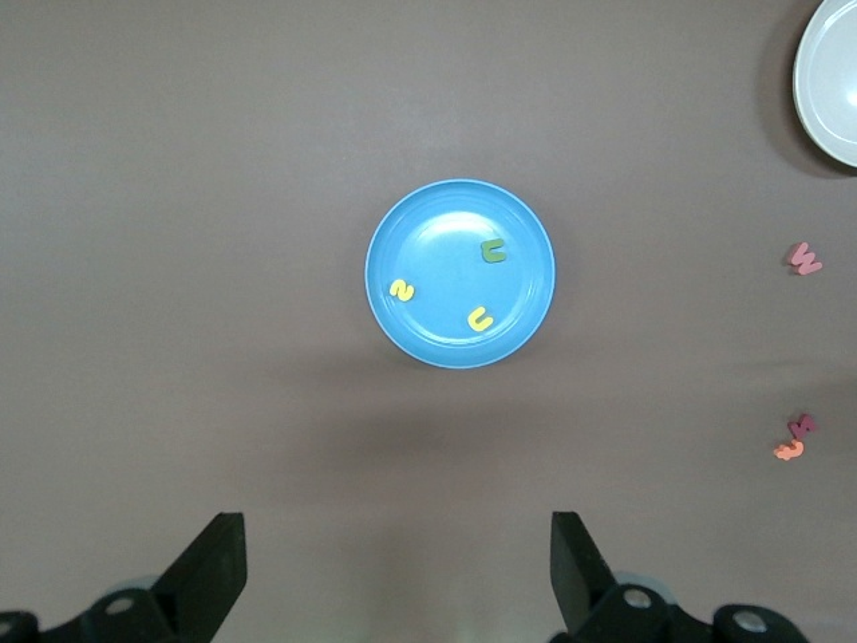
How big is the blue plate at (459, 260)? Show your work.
Actual span ≈ 19.7 cm
Opposite edges: (459, 180), (459, 367)
Span in pixels = 367 - 180 = 187 px
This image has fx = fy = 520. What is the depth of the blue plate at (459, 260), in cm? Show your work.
Depth = focal length × actual span / span in pixels = 520 × 19.7 / 187 = 54.8 cm
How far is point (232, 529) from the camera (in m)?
0.141
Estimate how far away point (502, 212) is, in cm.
54.4
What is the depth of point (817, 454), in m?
0.603
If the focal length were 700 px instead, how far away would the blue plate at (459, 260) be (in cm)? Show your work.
Depth = focal length × actual span / span in pixels = 700 × 19.7 / 187 = 73.7 cm
